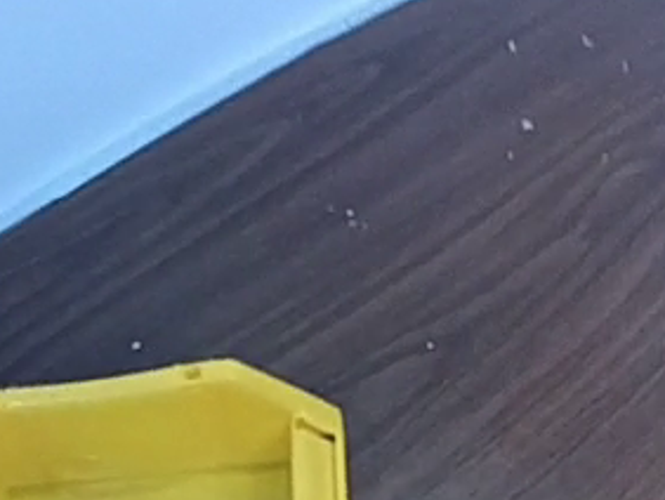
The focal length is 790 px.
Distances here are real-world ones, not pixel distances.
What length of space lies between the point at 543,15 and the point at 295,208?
0.903 feet

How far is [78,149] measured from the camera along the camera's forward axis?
0.515 m

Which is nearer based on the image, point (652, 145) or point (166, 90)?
point (652, 145)

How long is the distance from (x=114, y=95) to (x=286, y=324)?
21.1cm

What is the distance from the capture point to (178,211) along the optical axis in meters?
0.476

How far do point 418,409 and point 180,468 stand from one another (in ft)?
0.388

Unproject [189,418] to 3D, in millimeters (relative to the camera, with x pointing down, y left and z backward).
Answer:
(70, 59, -321)

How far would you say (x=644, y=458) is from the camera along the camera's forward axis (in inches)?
14.01

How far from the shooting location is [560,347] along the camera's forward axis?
399 mm

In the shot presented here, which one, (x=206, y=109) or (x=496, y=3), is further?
(x=496, y=3)

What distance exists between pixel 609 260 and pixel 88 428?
0.294m

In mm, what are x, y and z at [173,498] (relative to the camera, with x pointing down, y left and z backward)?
(115, 73, -349)

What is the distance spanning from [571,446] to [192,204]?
26.2 centimetres

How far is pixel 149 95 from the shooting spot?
0.532 m

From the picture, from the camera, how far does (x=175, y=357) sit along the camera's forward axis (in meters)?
0.407

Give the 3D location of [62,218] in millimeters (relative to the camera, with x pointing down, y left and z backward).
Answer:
(-22, 168, -479)

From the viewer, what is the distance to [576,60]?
556 millimetres

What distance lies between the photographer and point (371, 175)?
0.485 metres

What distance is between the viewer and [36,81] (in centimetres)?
46.5

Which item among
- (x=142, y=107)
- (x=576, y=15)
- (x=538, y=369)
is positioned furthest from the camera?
(x=576, y=15)

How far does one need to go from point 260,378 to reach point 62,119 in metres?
0.269

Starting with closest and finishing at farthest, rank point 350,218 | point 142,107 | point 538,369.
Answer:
point 538,369 < point 350,218 < point 142,107

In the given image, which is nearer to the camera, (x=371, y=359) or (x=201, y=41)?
(x=371, y=359)
